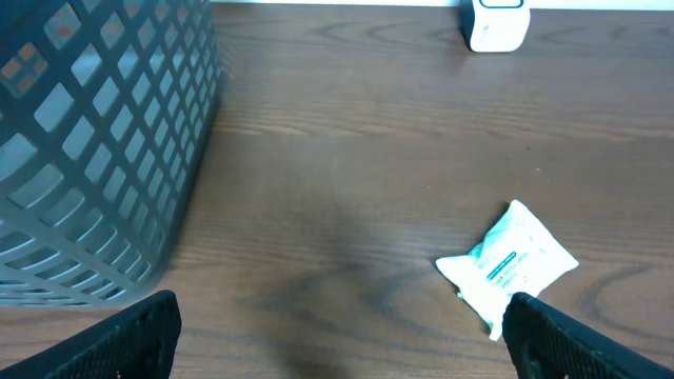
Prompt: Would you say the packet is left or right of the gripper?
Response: Right, that's it.

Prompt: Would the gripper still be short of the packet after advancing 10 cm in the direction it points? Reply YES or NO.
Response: YES

